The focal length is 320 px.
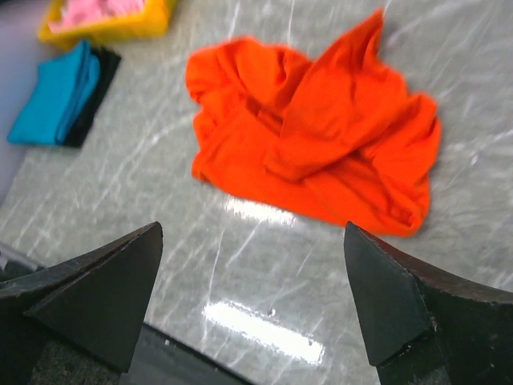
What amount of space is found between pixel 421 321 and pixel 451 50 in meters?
0.38

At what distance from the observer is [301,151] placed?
0.36m

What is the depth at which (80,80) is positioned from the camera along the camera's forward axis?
2.008 feet

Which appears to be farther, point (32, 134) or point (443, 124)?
point (32, 134)

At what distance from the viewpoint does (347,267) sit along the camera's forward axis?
0.460ft

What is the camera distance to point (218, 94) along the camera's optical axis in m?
0.44

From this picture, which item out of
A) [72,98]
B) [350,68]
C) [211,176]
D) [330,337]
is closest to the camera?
[330,337]

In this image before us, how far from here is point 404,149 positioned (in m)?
0.33

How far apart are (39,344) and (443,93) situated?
397 millimetres

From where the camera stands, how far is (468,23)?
1.170 ft

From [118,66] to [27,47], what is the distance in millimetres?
269

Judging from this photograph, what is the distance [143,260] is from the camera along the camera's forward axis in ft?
0.41

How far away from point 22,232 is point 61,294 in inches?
27.27

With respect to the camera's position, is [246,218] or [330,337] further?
[246,218]

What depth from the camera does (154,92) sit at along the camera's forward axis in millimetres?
568

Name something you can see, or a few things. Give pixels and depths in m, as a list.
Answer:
- dark folded cloth [99,90]: 0.627 m
- orange t-shirt [320,153]: 0.354 m

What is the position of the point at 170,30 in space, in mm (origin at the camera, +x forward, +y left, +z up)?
(607, 178, 313)

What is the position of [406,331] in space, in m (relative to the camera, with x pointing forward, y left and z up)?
(0.083, -0.038, -0.037)
